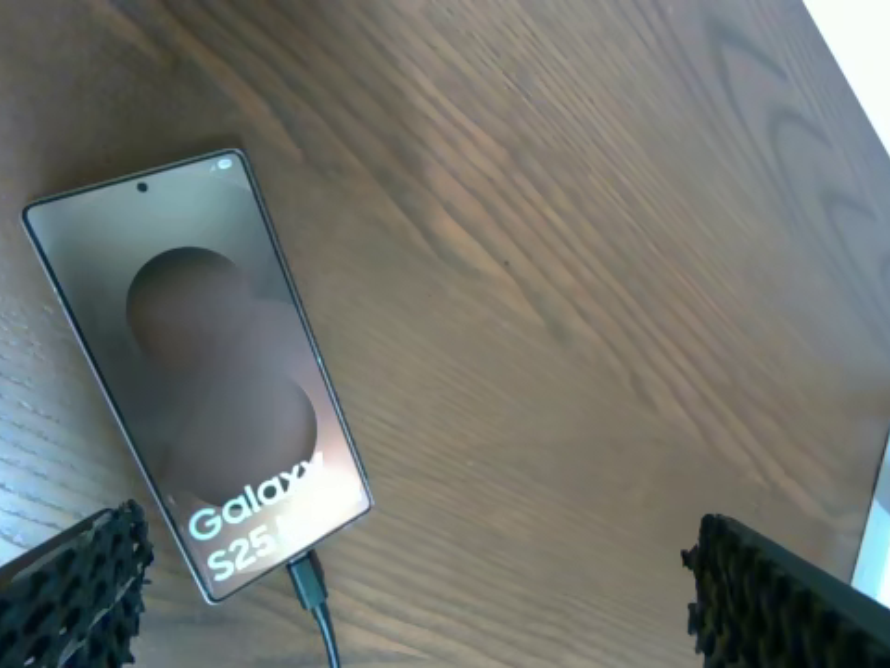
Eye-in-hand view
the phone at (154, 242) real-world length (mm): 161
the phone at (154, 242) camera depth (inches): 8
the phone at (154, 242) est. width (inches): 3
